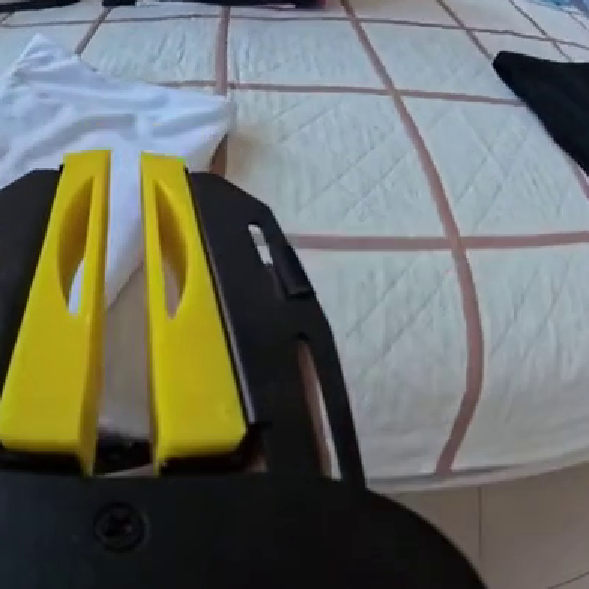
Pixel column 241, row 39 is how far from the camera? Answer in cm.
50.0
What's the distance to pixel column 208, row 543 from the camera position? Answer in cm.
5.0
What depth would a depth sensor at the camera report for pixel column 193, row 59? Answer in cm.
46.0
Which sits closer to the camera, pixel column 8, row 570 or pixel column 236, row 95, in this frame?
pixel column 8, row 570
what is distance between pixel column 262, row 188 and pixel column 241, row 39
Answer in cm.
28.4
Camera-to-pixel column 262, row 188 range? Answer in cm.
36.0
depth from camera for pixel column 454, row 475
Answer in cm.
37.0
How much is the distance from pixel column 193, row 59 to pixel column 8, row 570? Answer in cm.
53.9
